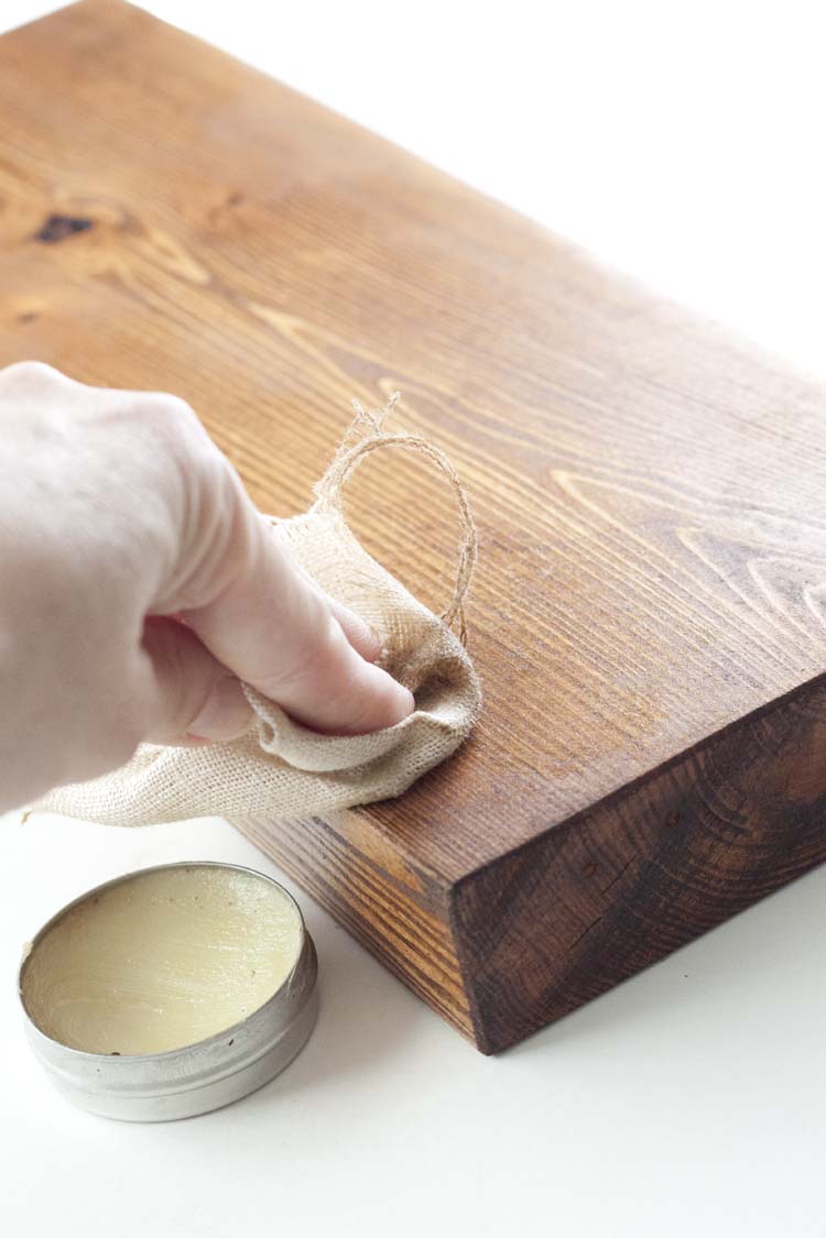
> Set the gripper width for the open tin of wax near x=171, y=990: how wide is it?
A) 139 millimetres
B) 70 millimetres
B
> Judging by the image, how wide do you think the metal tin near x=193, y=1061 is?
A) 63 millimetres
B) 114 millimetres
A
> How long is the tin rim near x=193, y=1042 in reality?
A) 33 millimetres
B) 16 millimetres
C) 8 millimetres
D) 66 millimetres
D
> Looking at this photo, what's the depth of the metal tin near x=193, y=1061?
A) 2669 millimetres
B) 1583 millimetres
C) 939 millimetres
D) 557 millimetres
D
